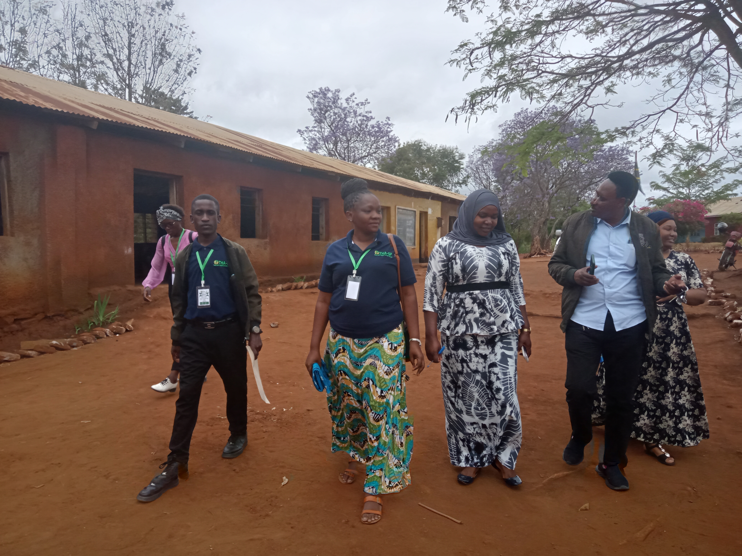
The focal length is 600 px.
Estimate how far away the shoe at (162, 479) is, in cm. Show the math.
Edge pixels: (136, 498), (187, 465)
Actual size across the view ≈ 32.8 cm
Apparent size = √((187 − 136)² + (498 − 465)²) = 61 px
Depth = focal length × actual size / apparent size = 600 × 32.8 / 61 = 322.6 cm
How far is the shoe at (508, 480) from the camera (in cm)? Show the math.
Edge pixels: (491, 463), (521, 484)
Actual size across the view ≈ 20.7 cm
Apparent size = √((521 − 491)² + (484 − 463)²) = 37 px
Depth = focal length × actual size / apparent size = 600 × 20.7 / 37 = 335.7 cm
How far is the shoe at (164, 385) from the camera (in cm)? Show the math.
Edge pixels: (151, 386), (177, 385)
Actual size across the view ≈ 21.9 cm
Apparent size = √((177 − 151)² + (386 − 385)²) = 26 px
Depth = focal length × actual size / apparent size = 600 × 21.9 / 26 = 505.4 cm
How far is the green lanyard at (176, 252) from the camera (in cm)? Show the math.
Edge pixels: (183, 228), (172, 268)
Actual size across the view ≈ 35.2 cm
Apparent size = √((183 − 172)² + (268 − 228)²) = 41 px
Depth = focal length × actual size / apparent size = 600 × 35.2 / 41 = 515.1 cm
